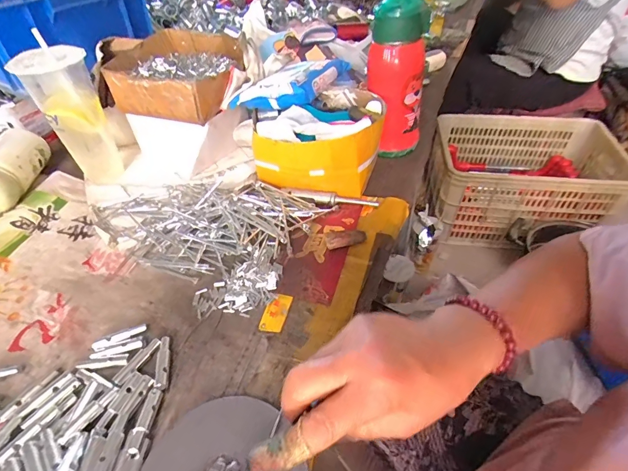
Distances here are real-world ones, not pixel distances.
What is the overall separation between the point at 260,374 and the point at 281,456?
0.126 metres

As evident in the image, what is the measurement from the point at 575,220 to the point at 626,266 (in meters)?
0.935

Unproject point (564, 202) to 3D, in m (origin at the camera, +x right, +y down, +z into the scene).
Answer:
(0.728, -0.096, 1.055)

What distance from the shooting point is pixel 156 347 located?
36.0 cm

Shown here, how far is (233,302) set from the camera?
0.396m

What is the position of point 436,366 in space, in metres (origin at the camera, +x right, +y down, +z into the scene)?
(0.082, 0.087, 0.242)

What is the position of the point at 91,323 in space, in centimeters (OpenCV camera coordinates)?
(-24.1, 9.5, 39.3)

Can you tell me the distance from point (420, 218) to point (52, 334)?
0.858 meters

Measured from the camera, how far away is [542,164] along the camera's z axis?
1.338 m

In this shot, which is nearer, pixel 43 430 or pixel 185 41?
pixel 43 430

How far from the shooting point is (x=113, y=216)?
20.18 inches

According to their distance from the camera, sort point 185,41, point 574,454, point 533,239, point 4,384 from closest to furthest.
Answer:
point 574,454, point 4,384, point 185,41, point 533,239

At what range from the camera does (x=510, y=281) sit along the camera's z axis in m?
0.324

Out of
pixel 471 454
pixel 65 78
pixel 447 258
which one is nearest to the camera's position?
pixel 471 454

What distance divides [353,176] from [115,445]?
37.0 centimetres

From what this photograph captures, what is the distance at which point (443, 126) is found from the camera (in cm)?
126.6

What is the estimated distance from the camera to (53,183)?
1.845ft

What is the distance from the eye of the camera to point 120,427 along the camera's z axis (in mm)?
301

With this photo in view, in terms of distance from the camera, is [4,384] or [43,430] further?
[4,384]

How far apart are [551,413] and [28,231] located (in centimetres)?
71.3

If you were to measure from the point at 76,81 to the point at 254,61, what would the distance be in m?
0.242

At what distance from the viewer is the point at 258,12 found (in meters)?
0.650

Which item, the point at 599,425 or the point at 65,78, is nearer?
the point at 599,425
